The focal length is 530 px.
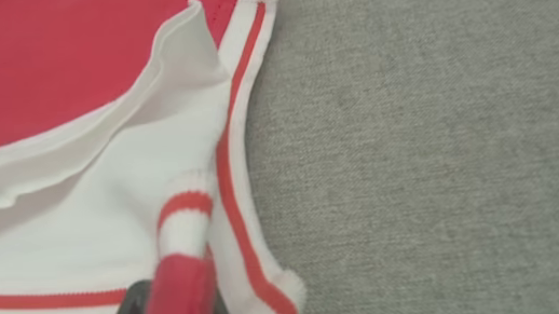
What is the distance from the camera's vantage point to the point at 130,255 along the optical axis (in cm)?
13.1

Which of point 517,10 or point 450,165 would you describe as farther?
point 517,10

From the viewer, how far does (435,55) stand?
0.601 ft

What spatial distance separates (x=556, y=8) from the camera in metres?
0.19

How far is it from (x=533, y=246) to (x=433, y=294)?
0.99 inches

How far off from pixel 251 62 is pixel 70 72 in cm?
7.3

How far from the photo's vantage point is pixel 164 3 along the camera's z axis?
8.58 inches

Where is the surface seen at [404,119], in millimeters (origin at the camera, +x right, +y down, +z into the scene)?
(34, -10, 167)

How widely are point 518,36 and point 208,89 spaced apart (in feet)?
0.31

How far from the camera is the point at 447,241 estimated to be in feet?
0.45

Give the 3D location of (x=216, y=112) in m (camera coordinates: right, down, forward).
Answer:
(-0.020, -0.013, 0.164)

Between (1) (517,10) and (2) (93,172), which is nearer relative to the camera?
(2) (93,172)

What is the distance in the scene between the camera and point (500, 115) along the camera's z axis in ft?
0.53

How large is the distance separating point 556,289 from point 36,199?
0.14 m

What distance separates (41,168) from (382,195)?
0.325 feet

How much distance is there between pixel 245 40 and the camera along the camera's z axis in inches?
7.58

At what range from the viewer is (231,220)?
13.3 centimetres

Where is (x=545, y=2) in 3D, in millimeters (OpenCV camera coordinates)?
(79, -46, 193)

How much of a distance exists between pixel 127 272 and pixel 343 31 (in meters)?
0.12

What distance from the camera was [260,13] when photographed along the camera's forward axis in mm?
202
